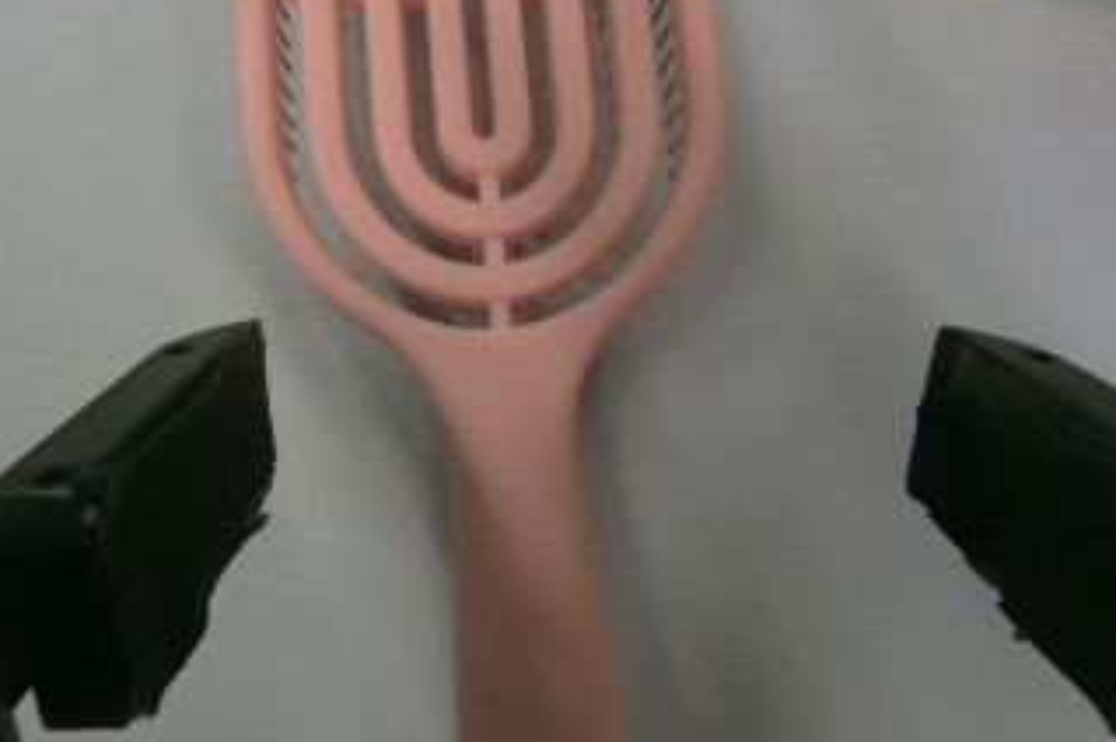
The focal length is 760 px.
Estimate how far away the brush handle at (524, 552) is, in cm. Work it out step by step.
Actual size ~ 2.1 cm
Opposite edges: (455, 557), (591, 549)
Size in the image = sqrt((591 - 455)**2 + (557 - 549)**2) = 136 px
Depth = focal length * actual size / size in the image = 760 * 2.1 / 136 = 11.7 cm
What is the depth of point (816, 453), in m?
0.142
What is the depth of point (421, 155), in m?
0.118
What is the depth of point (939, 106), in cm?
15.2
